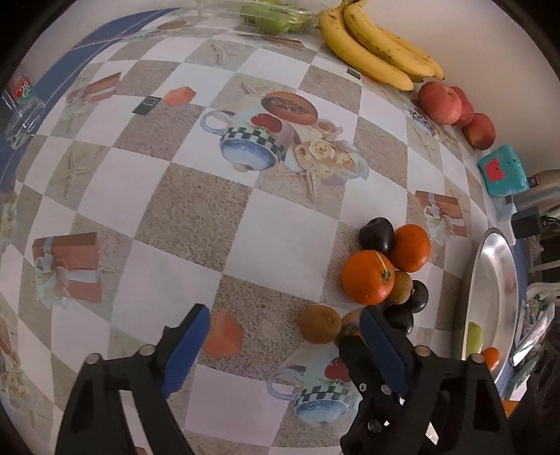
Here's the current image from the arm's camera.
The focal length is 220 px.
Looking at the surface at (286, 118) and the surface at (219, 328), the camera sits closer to the surface at (219, 328).
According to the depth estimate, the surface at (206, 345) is 11.7 cm from the camera.
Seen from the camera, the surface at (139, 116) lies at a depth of 13.1 cm.
